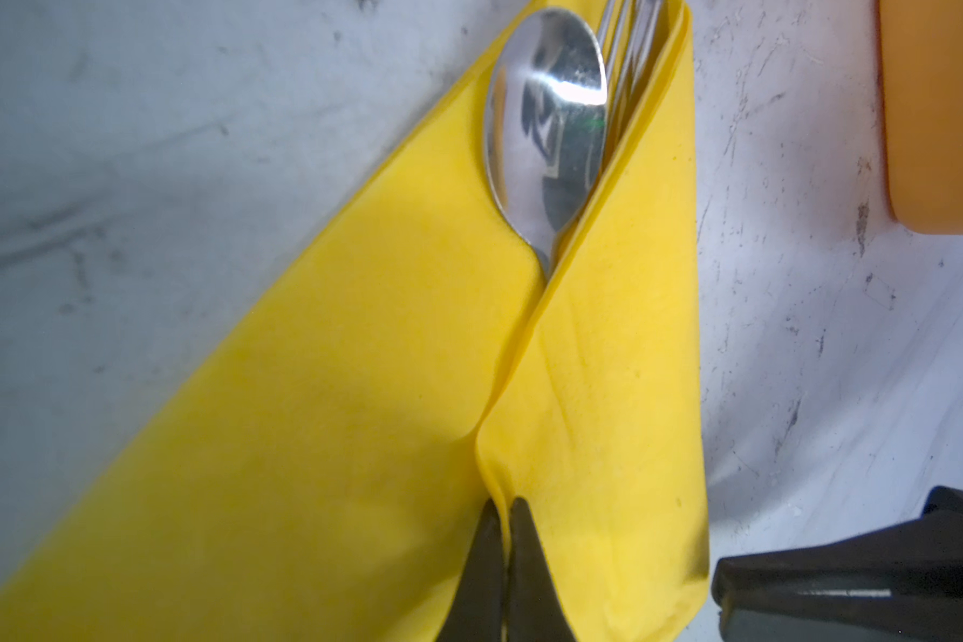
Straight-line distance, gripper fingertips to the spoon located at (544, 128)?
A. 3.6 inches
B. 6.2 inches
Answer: A
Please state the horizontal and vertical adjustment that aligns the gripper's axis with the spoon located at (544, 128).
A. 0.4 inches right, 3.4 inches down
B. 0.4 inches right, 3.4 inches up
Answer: B
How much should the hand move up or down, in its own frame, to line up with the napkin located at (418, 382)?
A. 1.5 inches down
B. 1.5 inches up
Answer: B
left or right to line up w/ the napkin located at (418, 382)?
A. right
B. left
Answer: B
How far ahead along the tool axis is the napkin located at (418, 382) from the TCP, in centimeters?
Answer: 0.7 centimeters.
